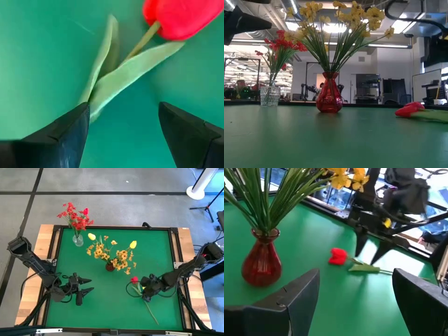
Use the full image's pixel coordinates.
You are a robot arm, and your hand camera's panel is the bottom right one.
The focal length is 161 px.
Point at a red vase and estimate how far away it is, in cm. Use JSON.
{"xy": [262, 261], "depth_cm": 27.1}
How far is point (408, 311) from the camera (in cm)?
7.5
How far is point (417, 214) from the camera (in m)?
0.369
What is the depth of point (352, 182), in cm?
26.7
